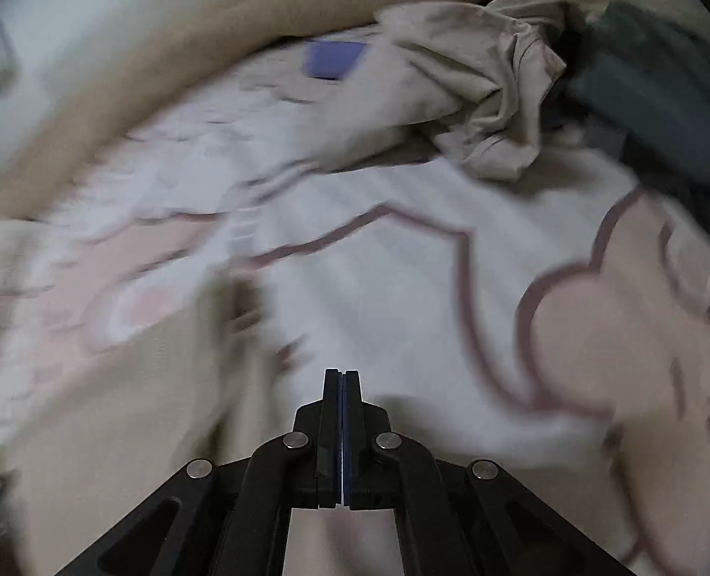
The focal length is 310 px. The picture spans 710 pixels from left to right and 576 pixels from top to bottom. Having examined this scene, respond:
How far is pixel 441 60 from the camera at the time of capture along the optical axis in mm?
168

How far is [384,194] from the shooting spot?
0.761ft

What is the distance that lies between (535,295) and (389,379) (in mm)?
100

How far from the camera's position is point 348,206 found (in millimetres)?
232

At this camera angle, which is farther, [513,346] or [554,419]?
[513,346]

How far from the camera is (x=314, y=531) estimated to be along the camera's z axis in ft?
0.385

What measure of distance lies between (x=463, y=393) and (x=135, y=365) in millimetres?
237

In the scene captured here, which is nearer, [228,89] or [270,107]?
[270,107]

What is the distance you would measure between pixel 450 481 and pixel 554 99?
0.367m

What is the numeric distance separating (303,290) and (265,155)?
0.633 ft

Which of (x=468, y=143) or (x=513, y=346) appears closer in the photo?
(x=513, y=346)

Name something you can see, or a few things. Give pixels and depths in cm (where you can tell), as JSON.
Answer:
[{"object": "beige garment", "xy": [118, 407], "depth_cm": 17.7}, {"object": "dark garment", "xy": [654, 92]}]

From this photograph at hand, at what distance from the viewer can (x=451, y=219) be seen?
206 millimetres

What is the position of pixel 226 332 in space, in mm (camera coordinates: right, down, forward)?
(-86, 30, 193)

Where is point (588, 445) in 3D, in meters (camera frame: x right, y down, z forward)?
(0.122, 0.080, 0.109)

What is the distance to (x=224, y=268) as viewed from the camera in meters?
0.228

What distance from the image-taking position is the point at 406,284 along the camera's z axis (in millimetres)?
186

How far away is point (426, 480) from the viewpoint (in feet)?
0.200
